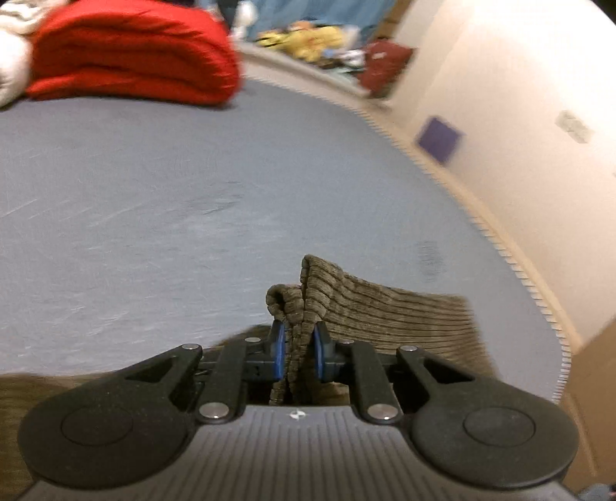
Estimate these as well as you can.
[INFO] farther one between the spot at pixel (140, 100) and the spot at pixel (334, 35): The spot at pixel (334, 35)
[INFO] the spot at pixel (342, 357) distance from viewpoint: 0.10m
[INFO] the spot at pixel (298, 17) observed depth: 1.42m
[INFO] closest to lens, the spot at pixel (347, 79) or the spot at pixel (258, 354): The spot at pixel (258, 354)
